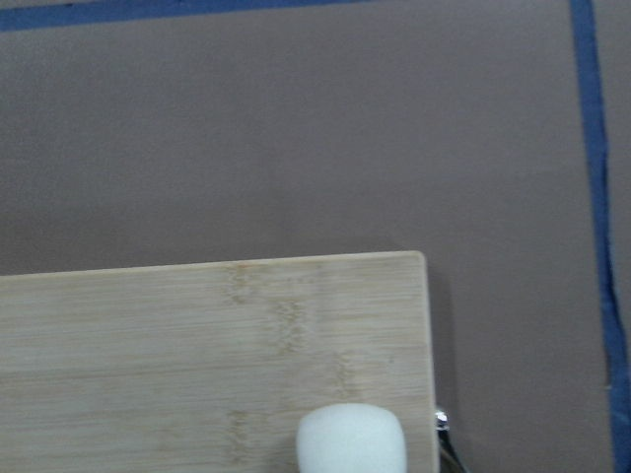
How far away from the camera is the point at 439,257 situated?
0.604ft

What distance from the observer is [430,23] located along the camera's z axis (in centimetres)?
19.1

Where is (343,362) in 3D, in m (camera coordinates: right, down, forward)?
(0.010, 0.044, 0.165)

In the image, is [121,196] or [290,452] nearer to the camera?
[290,452]

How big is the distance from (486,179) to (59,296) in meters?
0.172

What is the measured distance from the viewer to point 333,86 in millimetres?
190

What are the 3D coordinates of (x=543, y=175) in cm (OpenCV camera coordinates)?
(9.3, -2.6, 18.6)

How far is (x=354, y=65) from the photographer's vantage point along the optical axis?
0.625 ft

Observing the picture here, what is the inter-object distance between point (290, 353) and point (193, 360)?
35 millimetres

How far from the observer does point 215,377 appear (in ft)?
0.548

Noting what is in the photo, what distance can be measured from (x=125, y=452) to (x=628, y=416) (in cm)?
19.3

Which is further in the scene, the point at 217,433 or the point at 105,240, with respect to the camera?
the point at 105,240

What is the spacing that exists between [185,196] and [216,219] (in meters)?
0.016

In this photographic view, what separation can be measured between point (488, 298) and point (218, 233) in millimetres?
111

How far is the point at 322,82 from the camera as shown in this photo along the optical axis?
190 millimetres

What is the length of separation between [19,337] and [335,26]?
6.87 inches

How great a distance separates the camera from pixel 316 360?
0.166m

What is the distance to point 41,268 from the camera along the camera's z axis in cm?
18.6

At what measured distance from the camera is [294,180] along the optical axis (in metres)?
0.187

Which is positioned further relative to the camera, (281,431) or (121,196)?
(121,196)

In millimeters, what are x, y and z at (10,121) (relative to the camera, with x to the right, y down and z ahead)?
(-128, -49, 191)
